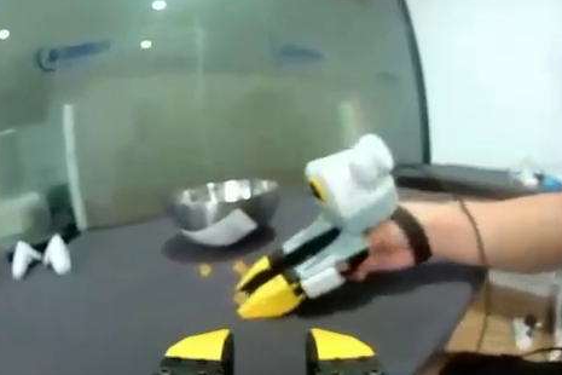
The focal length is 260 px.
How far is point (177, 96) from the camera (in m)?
0.662
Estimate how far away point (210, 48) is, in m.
0.674
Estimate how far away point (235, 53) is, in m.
0.715
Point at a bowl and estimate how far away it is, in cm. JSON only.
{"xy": [216, 212], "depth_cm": 34.3}
